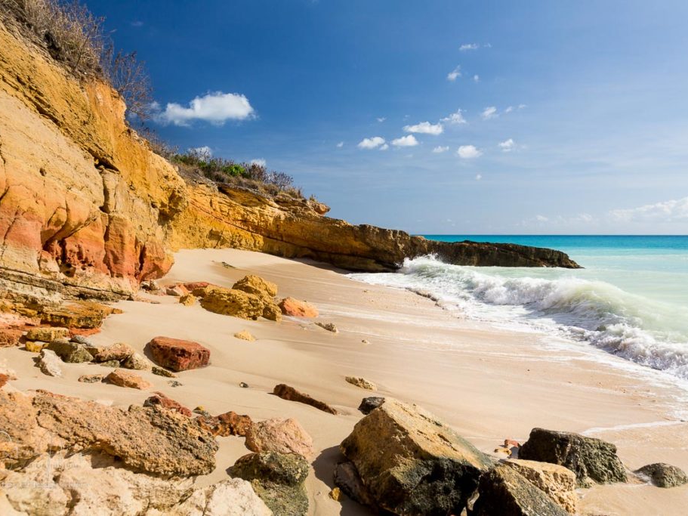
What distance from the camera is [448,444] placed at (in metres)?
2.58

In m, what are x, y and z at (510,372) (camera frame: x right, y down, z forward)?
(2.30, 1.57, 5.68)

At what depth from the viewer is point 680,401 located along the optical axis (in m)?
4.81

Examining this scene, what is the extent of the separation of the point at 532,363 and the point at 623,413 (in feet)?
5.66

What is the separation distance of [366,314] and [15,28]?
7.35 m

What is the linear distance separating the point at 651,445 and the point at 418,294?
9.63 meters

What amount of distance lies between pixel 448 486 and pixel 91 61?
7.63 metres

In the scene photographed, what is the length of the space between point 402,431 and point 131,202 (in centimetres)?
594

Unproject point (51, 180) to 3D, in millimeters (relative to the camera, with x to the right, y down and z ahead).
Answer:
(-3355, -884, 4714)

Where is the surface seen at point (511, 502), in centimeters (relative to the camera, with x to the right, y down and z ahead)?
(85, 123, 207)

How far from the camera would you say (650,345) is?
655 centimetres

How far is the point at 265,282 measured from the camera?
8683mm

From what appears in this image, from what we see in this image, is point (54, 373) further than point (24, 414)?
Yes

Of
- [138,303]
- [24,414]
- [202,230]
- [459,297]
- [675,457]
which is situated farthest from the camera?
[202,230]

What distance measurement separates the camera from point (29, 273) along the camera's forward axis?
431cm

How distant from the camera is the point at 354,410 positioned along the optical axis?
3596 mm

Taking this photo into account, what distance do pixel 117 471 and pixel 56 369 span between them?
55.8 inches

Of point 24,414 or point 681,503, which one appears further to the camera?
point 681,503

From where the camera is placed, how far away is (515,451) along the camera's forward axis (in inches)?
132

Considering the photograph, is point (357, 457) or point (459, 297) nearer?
point (357, 457)

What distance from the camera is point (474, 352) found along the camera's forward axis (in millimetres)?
6556

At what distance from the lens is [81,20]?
6587mm

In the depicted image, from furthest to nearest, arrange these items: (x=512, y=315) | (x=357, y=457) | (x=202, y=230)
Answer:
(x=202, y=230)
(x=512, y=315)
(x=357, y=457)
